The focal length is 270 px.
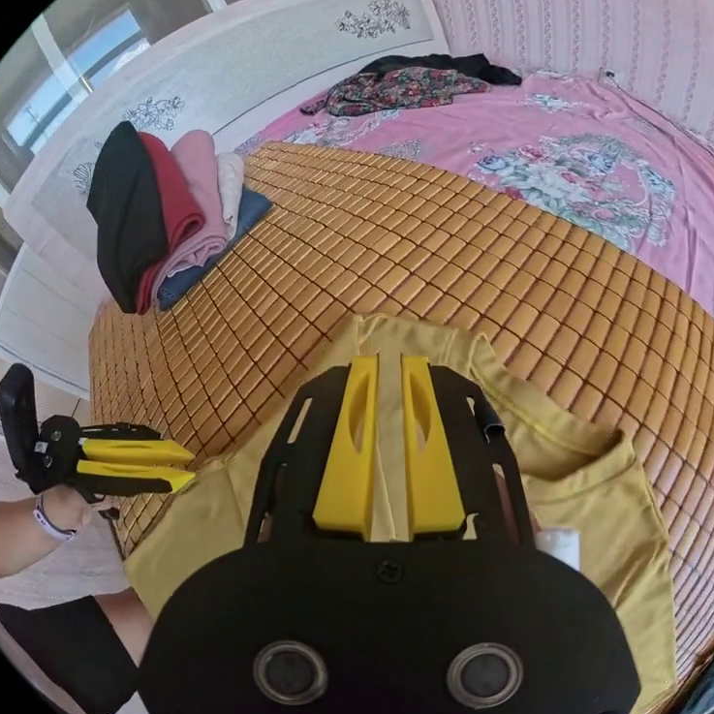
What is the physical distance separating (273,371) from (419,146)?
442 mm

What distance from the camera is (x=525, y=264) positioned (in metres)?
0.237

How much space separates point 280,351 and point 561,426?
0.277m

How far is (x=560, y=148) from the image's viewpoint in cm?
29.7

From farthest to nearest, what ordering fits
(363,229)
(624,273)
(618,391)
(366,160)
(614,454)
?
(366,160)
(363,229)
(624,273)
(618,391)
(614,454)

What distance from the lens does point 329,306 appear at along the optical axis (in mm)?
289

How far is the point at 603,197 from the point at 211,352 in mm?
578

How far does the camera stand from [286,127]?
0.646 metres

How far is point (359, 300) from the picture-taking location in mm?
280

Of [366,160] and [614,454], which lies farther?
[366,160]

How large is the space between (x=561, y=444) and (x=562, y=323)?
111mm

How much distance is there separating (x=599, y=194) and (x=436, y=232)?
26.3 centimetres

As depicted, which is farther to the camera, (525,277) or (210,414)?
(210,414)

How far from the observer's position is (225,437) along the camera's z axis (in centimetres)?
27.1

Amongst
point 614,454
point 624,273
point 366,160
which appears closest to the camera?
point 614,454

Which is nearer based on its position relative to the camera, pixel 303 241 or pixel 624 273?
pixel 624 273

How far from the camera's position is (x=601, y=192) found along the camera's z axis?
0.240 m

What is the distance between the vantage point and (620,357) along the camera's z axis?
0.552 ft

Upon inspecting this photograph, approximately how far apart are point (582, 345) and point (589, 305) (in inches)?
1.88

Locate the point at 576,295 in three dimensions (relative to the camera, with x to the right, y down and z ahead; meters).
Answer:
(0.213, -0.061, 0.206)

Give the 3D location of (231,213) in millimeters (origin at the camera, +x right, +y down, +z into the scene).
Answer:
(-197, -215, 361)

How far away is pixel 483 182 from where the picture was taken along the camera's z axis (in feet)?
1.004

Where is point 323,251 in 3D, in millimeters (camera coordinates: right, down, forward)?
(-45, -133, 330)
